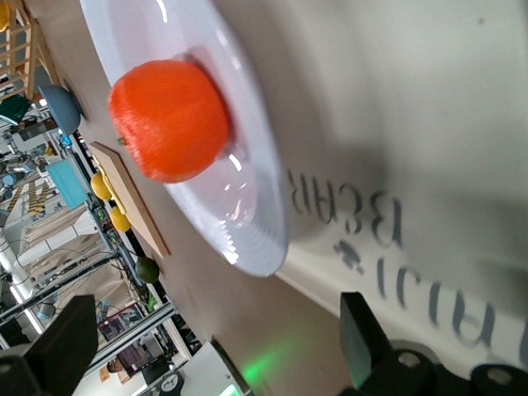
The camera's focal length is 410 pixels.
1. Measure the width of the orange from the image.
I'd put it at 6.1 cm.
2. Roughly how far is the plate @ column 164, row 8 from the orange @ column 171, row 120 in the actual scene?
I get 7.6 cm.
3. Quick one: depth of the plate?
Approximately 24.8 cm.
